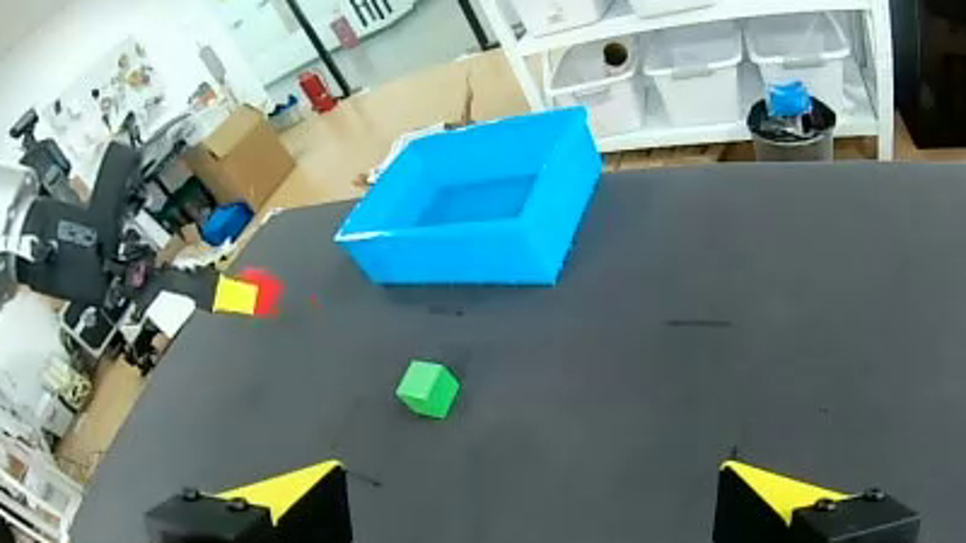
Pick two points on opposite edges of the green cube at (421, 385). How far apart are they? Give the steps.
True span ≈ 4.5 cm
Edge pixels: (401, 375), (455, 402)
Apparent span = √((455 − 401)² + (402 − 375)²) = 60 px
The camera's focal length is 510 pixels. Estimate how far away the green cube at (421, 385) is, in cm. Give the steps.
Depth = focal length × true span / apparent span = 510 × 4.5 / 60 = 38.2 cm
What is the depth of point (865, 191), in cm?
35.5
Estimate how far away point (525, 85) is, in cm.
159.9
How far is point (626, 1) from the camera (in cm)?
133.7
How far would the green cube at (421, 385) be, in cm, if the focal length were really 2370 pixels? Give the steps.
Depth = focal length × true span / apparent span = 2370 × 4.5 / 60 = 177.8 cm
